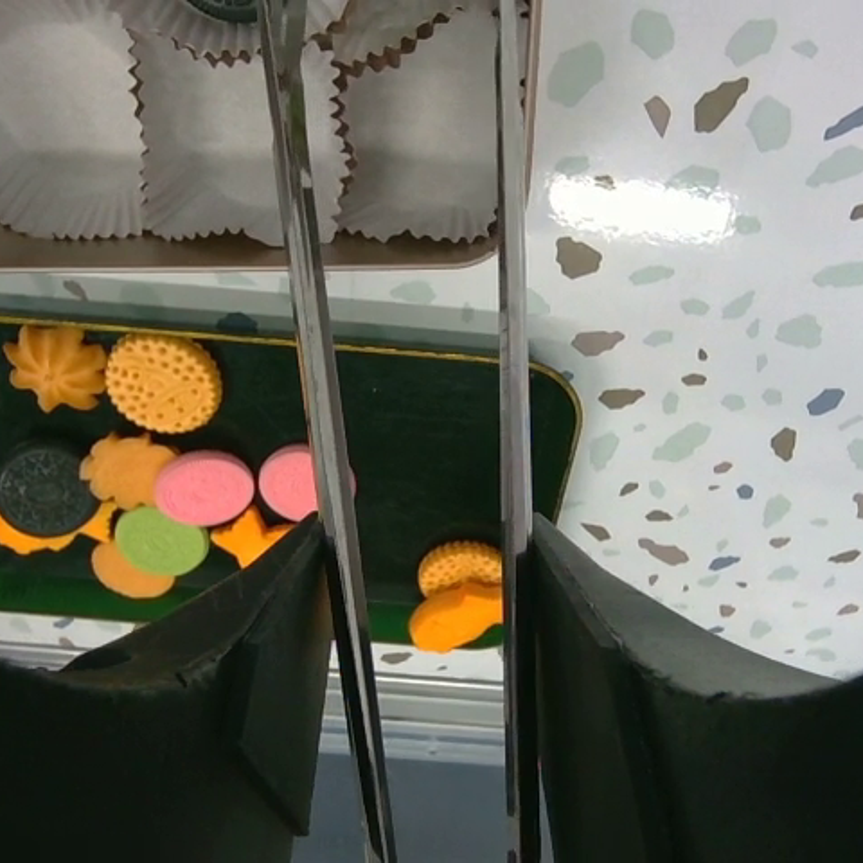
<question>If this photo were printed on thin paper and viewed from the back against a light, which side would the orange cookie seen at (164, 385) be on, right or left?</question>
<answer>right</answer>
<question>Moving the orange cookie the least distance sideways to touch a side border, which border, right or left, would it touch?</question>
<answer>left</answer>
